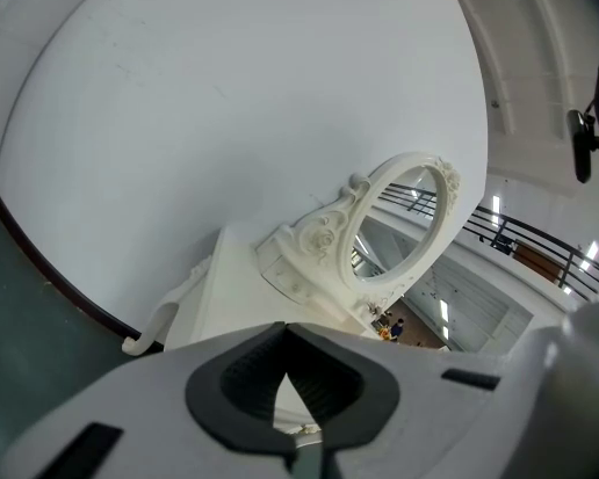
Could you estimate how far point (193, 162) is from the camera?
0.396m
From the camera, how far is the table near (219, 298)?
0.242m
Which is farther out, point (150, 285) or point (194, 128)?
point (150, 285)
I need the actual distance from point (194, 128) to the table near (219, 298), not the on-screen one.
0.427m
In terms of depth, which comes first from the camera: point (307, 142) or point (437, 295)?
point (307, 142)
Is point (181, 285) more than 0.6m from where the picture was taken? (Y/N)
N
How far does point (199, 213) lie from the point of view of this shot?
0.455m
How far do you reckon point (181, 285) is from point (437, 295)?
6.126m
